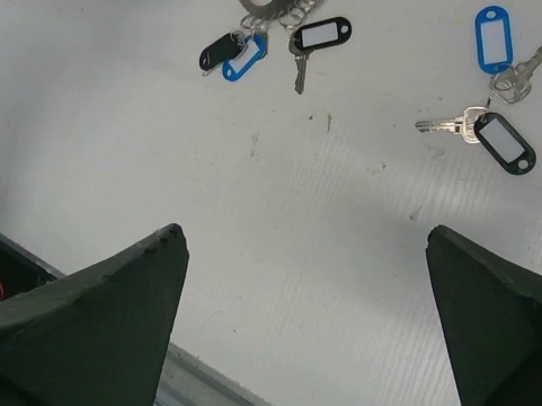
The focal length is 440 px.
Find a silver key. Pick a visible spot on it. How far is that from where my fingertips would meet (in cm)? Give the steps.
Where the fingertips would meet: pixel (307, 234), depth ≈ 14.9 cm
Silver key: pixel (461, 125), depth ≈ 30.7 cm
Ahead = object depth - fingertip depth = 30.7 - 14.9 = 15.8 cm
Right of the fingertips ≈ 10.7 cm
Down from the fingertips ≈ -5.7 cm
Straight-line distance = √(ahead² + right² + down²) = √(15.8² + 10.7² + (-5.7)²) = 19.9 cm
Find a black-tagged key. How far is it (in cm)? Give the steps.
Position in the image: (504, 142)
Edge pixels: (480, 117), (529, 171)
Size in the image = √((529 - 480)² + (171 - 117)²) = 73 px
Physical size ≈ 4.8 cm
Depth = focal length × physical size / size in the image = 440 × 4.8 / 73 = 28.9 cm
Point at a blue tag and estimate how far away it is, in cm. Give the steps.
Position in the image: (494, 38)
Edge pixels: (490, 6), (497, 72)
Size in the image = √((497 - 490)² + (72 - 6)²) = 66 px
Physical size ≈ 4.8 cm
Depth = focal length × physical size / size in the image = 440 × 4.8 / 66 = 32.0 cm
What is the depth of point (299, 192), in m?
0.36
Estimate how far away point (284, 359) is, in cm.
35.5
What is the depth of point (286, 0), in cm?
36.8
